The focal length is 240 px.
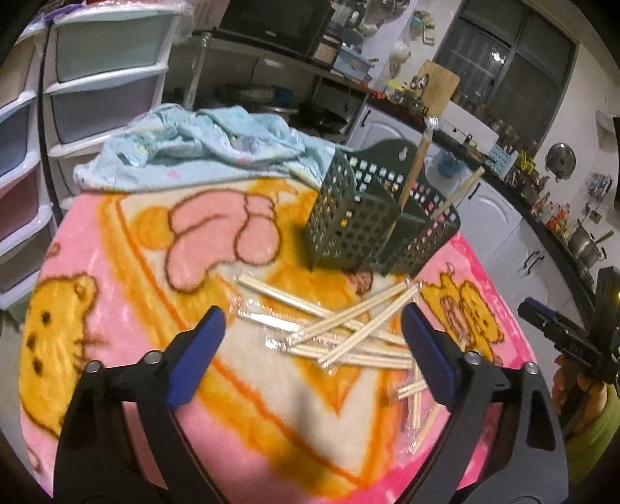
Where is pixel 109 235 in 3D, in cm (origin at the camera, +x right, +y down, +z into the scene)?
(-21.7, -1.2, 19.1)

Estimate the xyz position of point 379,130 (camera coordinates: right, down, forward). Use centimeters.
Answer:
(44.5, -73.5, 134.0)

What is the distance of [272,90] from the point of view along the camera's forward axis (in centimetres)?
82.8

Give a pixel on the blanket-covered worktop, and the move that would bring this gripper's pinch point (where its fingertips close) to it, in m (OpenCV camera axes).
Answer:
(116, 240), offset (-0.203, -0.041, 0.061)

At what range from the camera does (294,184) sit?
39.7 centimetres

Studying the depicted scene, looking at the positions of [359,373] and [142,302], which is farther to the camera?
[359,373]

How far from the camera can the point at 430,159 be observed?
123.8 centimetres

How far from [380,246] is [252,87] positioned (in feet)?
2.841

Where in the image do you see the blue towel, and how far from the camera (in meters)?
(202,147), 0.330 meters

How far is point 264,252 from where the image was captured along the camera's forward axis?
0.863 feet

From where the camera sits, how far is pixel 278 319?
0.210m

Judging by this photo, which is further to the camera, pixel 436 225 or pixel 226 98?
pixel 226 98

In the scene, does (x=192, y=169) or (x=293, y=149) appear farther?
(x=293, y=149)

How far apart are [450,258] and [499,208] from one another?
1.137 m

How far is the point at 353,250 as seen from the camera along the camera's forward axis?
268 mm

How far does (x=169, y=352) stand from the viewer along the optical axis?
0.230 feet

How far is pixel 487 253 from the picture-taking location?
1259mm

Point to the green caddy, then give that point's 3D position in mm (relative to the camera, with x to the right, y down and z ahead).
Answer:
(369,223), at (62, -24, 241)

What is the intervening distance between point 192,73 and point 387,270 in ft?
2.030

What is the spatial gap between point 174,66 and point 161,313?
95.5 cm
